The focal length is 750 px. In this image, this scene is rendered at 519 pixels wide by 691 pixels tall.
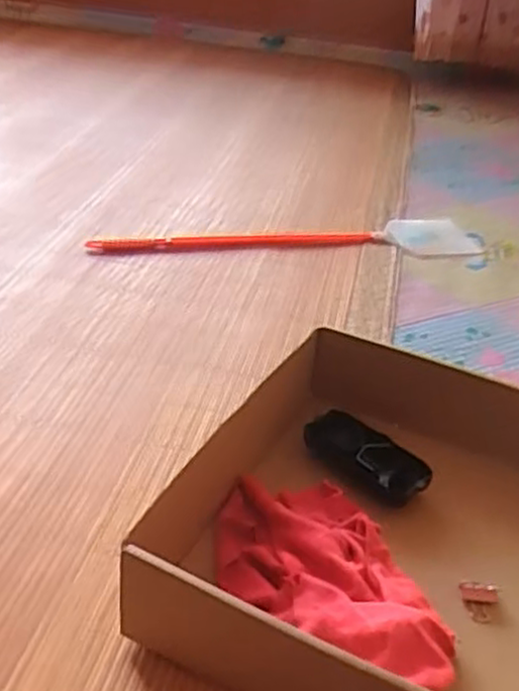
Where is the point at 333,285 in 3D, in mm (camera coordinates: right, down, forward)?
(88, -71, 880)

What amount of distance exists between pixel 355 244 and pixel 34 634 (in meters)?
0.65

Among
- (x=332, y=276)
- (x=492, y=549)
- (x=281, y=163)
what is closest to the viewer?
(x=492, y=549)

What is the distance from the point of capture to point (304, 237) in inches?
39.24

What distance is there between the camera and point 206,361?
752 mm

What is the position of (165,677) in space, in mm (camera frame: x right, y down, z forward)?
(-58, 205, 467)

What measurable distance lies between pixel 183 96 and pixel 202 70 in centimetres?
22.3

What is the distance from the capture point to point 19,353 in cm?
74.7

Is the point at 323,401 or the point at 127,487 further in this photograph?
the point at 323,401

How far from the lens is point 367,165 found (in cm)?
113.2

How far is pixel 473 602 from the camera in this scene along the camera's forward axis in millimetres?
524

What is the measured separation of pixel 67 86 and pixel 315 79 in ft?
1.81

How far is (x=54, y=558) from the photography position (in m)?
0.54

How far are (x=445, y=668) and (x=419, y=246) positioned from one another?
0.64 metres

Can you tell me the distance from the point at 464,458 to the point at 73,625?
34.6 centimetres

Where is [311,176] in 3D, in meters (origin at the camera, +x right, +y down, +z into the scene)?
(0.079, -0.257, 1.125)

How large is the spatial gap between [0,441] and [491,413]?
420 mm

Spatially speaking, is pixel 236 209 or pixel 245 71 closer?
pixel 236 209

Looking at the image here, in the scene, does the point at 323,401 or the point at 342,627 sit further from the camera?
the point at 323,401

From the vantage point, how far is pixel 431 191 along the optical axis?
115.1 centimetres

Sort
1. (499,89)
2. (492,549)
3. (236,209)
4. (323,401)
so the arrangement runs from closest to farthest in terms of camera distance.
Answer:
(492,549)
(323,401)
(236,209)
(499,89)

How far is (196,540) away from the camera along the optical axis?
552mm

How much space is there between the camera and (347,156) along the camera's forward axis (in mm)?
1161
